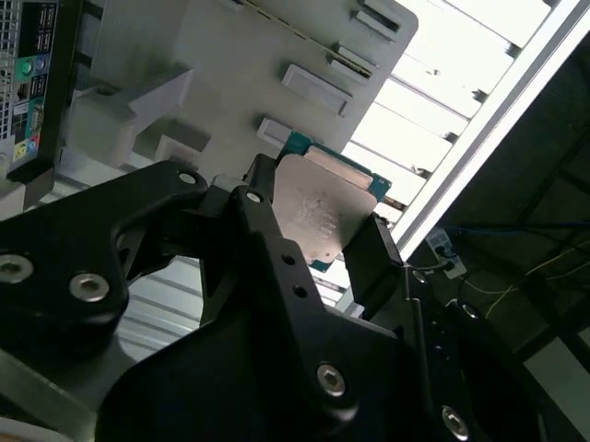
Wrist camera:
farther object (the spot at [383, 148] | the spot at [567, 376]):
The spot at [567, 376]
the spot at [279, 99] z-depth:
30.4 centimetres
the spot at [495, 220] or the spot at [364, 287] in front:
The spot at [364, 287]
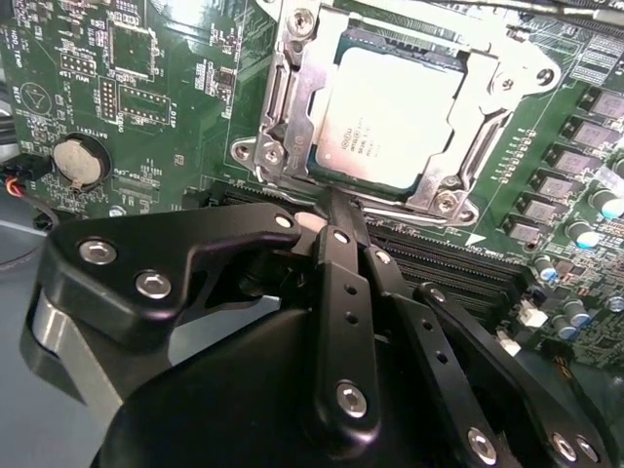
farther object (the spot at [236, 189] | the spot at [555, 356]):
The spot at [555, 356]
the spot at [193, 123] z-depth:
15.1 centimetres
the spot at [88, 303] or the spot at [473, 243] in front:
The spot at [88, 303]
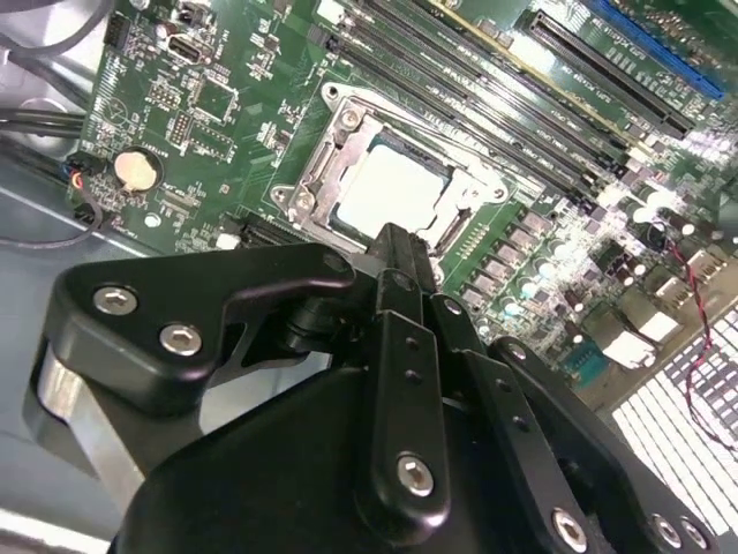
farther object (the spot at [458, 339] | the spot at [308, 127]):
The spot at [308, 127]
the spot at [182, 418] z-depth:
7.0 centimetres
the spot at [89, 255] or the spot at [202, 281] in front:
The spot at [202, 281]
